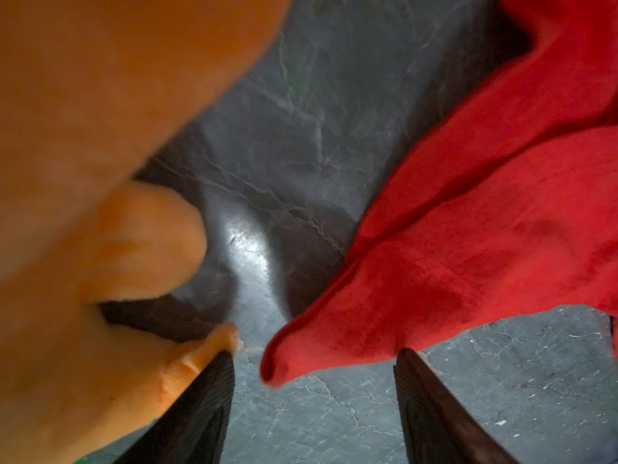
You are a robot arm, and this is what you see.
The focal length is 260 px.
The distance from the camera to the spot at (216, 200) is 0.09 m.
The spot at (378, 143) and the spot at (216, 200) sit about 0.06 m from each other.
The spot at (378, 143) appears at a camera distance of 0.09 m.
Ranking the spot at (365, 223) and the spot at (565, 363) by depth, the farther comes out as the spot at (565, 363).
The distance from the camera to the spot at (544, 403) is 0.23 m.
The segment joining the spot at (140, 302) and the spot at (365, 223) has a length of 0.09 m.
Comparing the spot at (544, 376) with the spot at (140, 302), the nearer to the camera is the spot at (140, 302).
